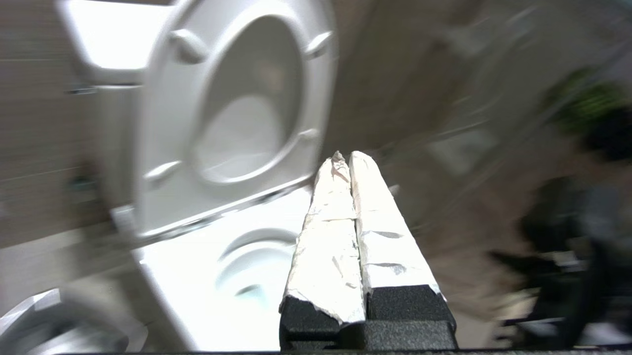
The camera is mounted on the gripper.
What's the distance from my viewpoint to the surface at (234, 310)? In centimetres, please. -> 73.2 cm
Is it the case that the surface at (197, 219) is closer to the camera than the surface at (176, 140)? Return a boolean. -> false
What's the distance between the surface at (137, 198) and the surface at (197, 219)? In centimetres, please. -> 14.2 cm
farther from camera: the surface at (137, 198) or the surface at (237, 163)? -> the surface at (237, 163)
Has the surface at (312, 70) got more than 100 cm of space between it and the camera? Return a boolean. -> false
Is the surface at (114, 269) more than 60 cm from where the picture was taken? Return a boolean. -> true
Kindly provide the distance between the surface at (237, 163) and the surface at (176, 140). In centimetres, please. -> 15.4 cm
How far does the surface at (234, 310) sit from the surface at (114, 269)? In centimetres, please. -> 47.1 cm
